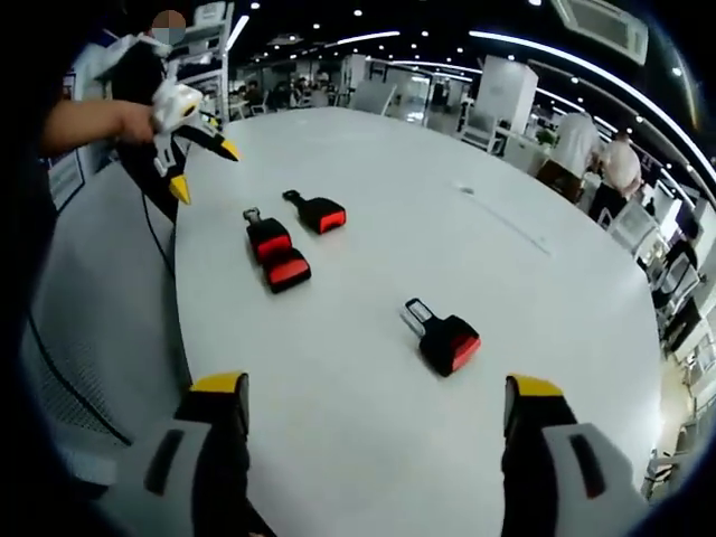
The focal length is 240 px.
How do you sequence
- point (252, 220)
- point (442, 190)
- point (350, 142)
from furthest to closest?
point (350, 142), point (442, 190), point (252, 220)

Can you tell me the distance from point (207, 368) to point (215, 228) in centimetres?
24.7

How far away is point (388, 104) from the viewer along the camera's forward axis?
4.399 feet

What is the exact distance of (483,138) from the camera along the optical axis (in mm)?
2439

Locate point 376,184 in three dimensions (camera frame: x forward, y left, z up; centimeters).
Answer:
(47.2, -2.2, 19.0)

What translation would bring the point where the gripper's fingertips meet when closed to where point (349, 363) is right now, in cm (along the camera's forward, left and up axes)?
(8.1, 1.9, -1.9)

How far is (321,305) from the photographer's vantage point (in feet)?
0.816

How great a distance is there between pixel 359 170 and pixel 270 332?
1.436 feet

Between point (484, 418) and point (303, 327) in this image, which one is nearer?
point (484, 418)

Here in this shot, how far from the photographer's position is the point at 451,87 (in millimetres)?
3373

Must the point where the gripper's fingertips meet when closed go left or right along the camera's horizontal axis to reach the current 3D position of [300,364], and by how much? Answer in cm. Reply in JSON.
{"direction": "left", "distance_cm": 6.4}

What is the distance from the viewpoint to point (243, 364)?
0.628ft

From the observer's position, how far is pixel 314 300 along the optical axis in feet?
0.829

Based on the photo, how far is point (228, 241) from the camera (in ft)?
1.027

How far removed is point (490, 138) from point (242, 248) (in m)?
3.223

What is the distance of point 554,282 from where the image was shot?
1.011 feet

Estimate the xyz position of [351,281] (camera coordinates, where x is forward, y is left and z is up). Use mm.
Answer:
(277, 17, -8)

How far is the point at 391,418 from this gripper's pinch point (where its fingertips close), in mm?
77

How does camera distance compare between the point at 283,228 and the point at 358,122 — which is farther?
the point at 358,122

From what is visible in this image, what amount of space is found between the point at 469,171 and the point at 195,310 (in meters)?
0.741

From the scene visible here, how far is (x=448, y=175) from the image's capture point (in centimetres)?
57.1

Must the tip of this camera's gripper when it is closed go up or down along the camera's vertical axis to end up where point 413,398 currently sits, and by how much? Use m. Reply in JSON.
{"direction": "down", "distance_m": 0.047}

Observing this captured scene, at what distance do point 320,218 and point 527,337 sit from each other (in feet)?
1.026

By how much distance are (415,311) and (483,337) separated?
0.084m

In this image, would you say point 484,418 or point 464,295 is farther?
point 464,295

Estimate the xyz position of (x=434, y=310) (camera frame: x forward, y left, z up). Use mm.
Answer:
(257, -77, -40)

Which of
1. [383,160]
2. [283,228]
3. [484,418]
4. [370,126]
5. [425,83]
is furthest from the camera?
[425,83]
